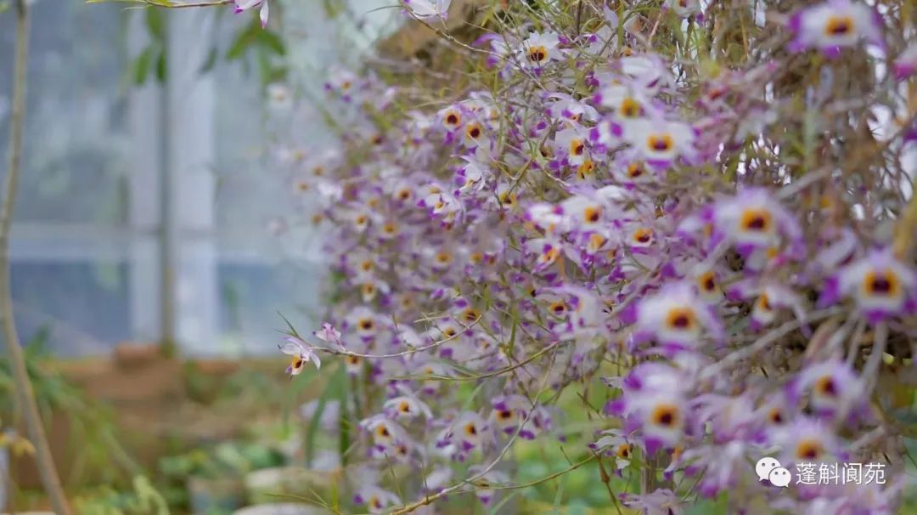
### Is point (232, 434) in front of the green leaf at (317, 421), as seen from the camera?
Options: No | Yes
No

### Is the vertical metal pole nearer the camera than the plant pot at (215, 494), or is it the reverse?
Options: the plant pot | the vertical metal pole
the plant pot

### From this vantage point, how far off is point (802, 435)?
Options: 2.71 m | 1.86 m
1.86 m

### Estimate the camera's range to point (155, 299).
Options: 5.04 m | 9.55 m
5.04 m

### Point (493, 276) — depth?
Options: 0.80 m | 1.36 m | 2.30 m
2.30 m

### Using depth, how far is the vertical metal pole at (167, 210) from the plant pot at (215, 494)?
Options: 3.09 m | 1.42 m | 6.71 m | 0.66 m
1.42 m

